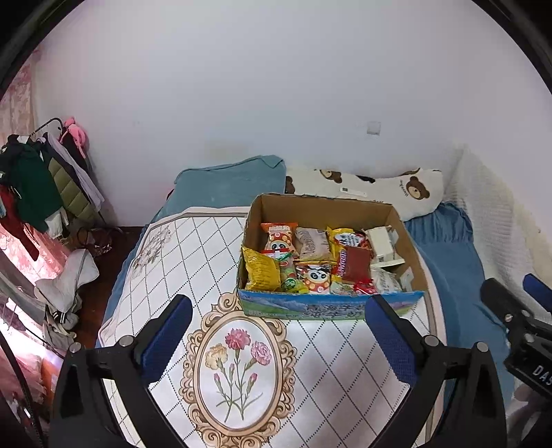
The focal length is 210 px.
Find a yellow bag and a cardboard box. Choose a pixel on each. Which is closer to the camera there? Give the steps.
Yellow bag: pixel (263, 270), depth ≈ 34.6 cm
Cardboard box: pixel (315, 212), depth ≈ 50.4 cm
Compare the depths: 34.6 < 50.4
Closer to the camera: yellow bag
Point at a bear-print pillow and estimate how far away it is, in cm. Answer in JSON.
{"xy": [414, 193], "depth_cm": 104.3}
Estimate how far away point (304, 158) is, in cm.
123.1
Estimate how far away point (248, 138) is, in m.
1.168
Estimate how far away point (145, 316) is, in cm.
37.7
